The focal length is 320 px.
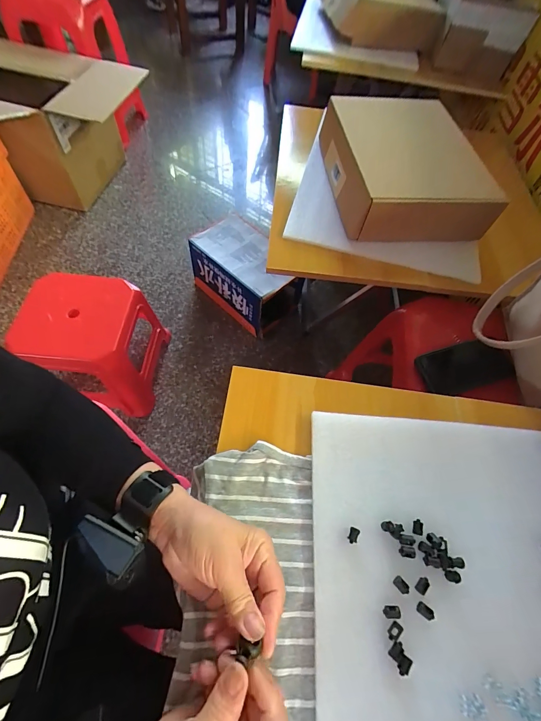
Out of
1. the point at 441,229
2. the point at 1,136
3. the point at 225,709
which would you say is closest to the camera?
the point at 225,709

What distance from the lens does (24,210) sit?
1205mm

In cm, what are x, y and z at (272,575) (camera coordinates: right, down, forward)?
(0.1, 18.2, 27.3)

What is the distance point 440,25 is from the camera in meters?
0.974

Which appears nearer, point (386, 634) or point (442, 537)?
point (386, 634)

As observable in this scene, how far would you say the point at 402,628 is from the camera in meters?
0.289

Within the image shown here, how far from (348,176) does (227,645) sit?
2.334 ft

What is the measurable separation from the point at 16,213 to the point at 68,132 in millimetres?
349

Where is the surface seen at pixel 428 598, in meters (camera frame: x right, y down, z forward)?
(0.147, 0.221, 0.300)

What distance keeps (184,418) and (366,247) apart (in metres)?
0.668

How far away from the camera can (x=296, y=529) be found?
13.16 inches

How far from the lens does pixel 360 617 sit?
296 millimetres

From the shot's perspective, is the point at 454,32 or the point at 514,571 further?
the point at 454,32

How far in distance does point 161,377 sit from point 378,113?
2.928 feet

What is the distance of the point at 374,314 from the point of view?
3.503 ft

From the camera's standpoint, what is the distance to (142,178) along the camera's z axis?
153.1cm

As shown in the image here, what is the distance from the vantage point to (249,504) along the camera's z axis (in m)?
0.342

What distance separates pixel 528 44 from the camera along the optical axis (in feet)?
2.937

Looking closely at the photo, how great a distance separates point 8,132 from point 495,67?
1574mm

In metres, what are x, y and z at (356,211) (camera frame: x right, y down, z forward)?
(0.155, -0.271, 0.585)

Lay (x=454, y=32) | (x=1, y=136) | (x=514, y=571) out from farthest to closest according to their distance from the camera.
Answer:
1. (x=1, y=136)
2. (x=454, y=32)
3. (x=514, y=571)

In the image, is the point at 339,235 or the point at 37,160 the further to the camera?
the point at 37,160

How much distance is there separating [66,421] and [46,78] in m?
1.430
